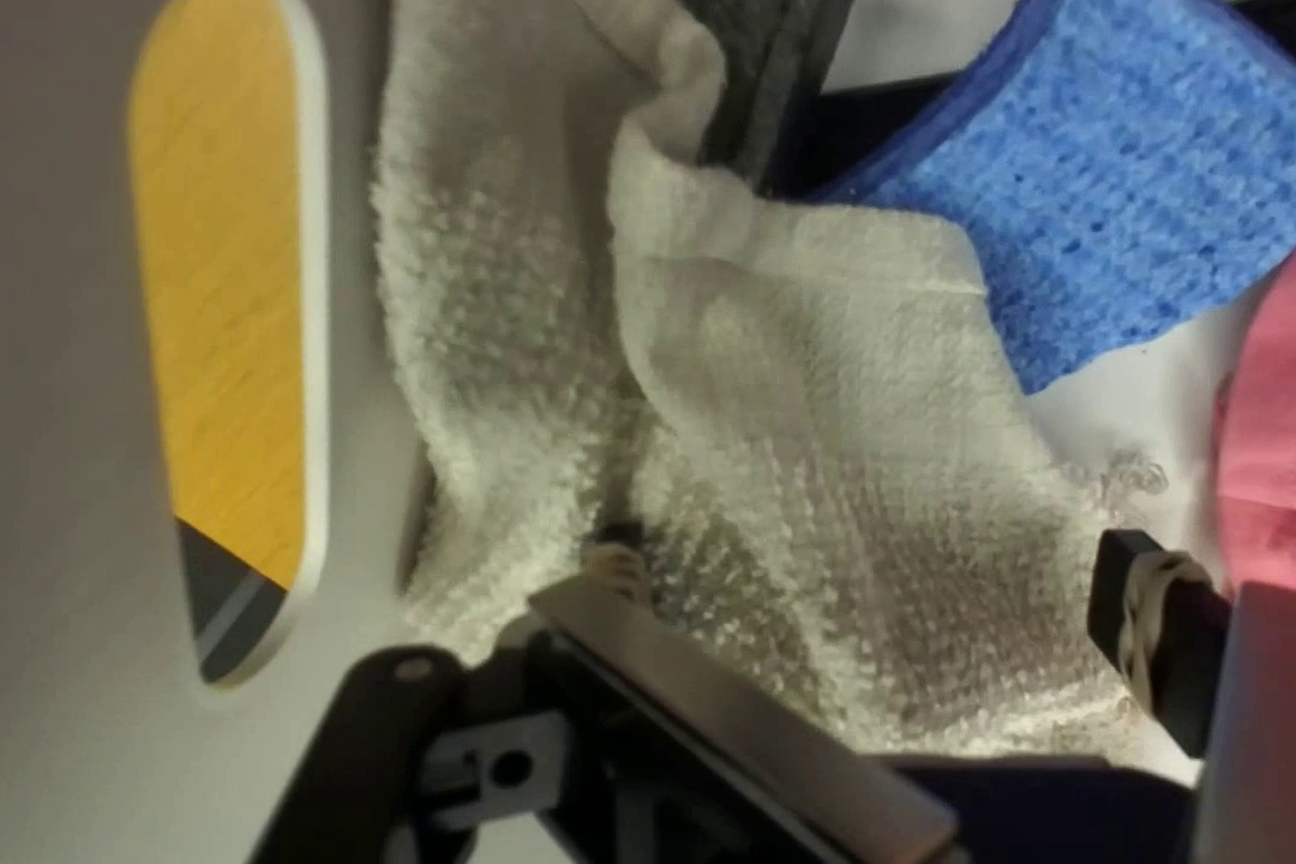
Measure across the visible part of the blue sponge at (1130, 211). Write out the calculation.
True span ≈ 6.4 cm
Edge pixels: (986, 51), (1215, 306)
Span in the image = √((1215 − 986)² + (306 − 51)²) = 343 px
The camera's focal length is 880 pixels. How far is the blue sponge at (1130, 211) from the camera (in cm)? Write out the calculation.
Distance from the camera = focal length × true span / span in the image = 880 × 6.4 / 343 = 16.4 cm
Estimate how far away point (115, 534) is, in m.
0.104
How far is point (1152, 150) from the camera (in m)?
0.150
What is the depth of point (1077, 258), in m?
0.165
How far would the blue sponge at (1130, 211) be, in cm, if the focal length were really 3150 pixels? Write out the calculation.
Distance from the camera = focal length × true span / span in the image = 3150 × 6.4 / 343 = 58.8 cm
